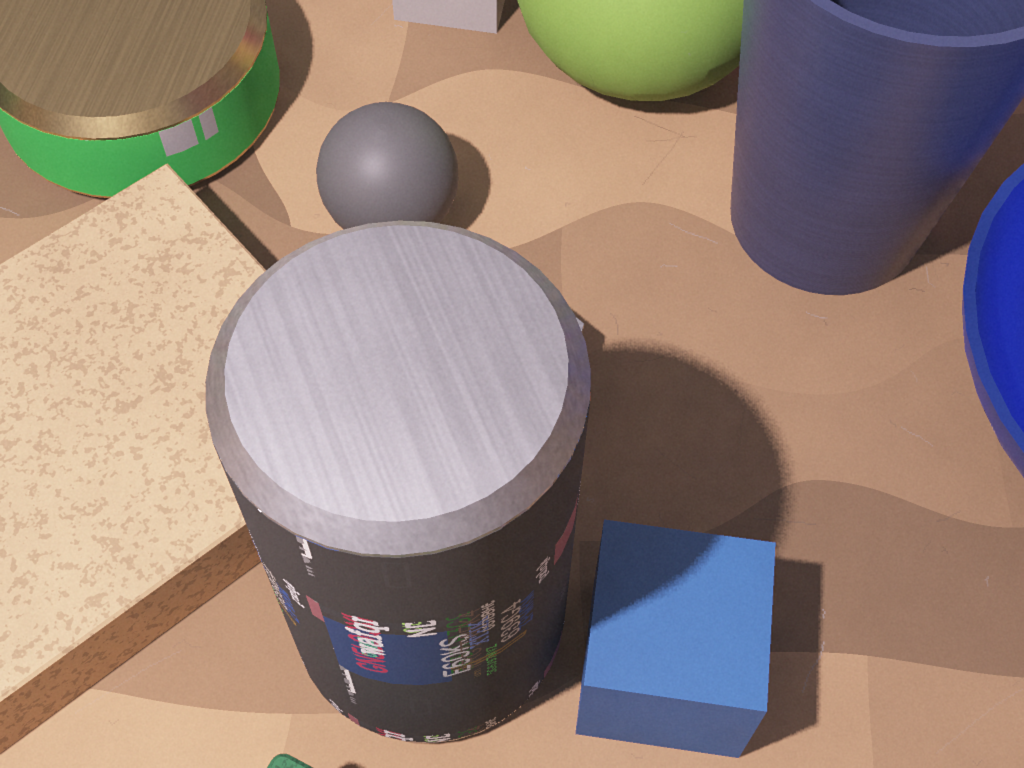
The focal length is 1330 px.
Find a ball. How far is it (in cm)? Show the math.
Position in the image: (387, 167)
Edges: (316, 169), (456, 158)
Apparent span = sqrt((456 - 316)^2 + (169 - 158)^2) = 140 px
Real span ≈ 3.8 cm
Depth = focal length * real span / apparent span = 1330 * 3.8 / 140 = 36.1 cm
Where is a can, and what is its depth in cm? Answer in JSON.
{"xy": [408, 467], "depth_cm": 21.6}
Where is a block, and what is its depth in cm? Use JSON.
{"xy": [677, 639], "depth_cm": 28.8}
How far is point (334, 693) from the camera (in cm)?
29.9
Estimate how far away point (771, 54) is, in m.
0.310
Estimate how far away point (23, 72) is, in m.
0.373
